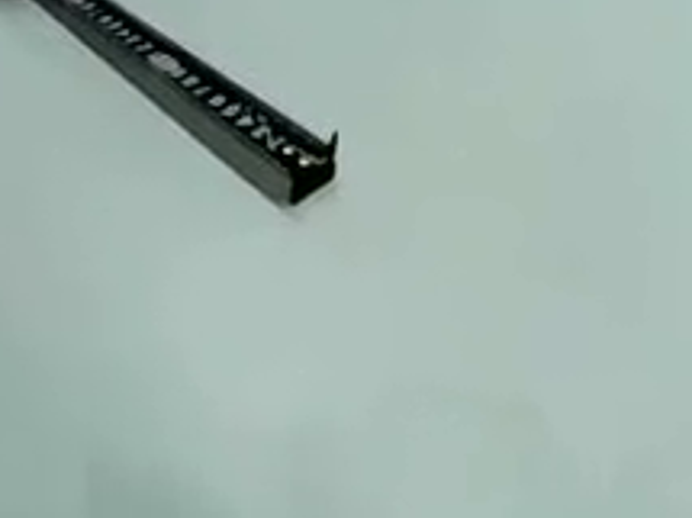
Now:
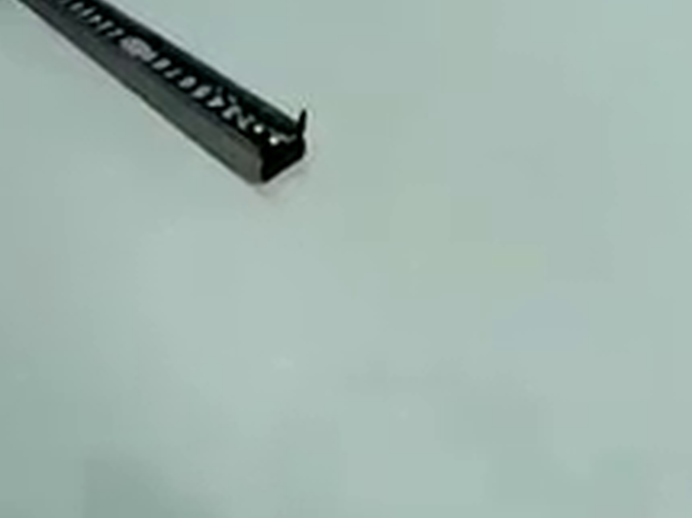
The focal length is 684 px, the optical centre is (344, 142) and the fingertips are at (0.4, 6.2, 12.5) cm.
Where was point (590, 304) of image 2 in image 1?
[611, 325]
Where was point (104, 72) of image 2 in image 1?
[131, 87]
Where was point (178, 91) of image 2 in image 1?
[207, 109]
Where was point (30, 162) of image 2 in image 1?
[54, 177]
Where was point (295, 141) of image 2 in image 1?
[325, 163]
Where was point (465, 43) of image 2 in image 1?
[495, 62]
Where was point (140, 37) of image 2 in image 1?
[168, 52]
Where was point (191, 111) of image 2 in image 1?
[219, 129]
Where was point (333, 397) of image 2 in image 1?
[354, 418]
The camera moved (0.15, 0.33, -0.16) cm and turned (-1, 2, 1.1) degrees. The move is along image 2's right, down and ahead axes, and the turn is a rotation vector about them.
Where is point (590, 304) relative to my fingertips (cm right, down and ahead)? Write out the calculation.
In image 1: (611, 325)
Lens distortion: too large to triangulate
Estimated depth ≈ 24.0 cm
Right of the camera ≈ 9.2 cm
Down from the camera ≈ 6.1 cm
From the fingertips = (right, down, depth) − fingertips = (9.2, 6.1, 24.0) − (0.4, 6.2, 12.5) = (8.8, -0.1, 11.5) cm
Between the fingers? no
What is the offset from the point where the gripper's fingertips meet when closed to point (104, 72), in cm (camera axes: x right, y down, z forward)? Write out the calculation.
In image 1: (131, 87)
Lens distortion: small
Without the rotation = (131, 87) rotated by (1, -2, -1.1) degrees = (103, 79)
Parallax in y = 79 − 72 = 7 px, too small to triangulate
Estimated depth ≈ 31.7 cm
Right of the camera ≈ -11.7 cm
Down from the camera ≈ -3.4 cm
From the fingertips = (right, down, depth) − fingertips = (-11.7, -3.4, 31.7) − (0.4, 6.2, 12.5) = (-12.1, -9.6, 19.2) cm
Between the fingers? no
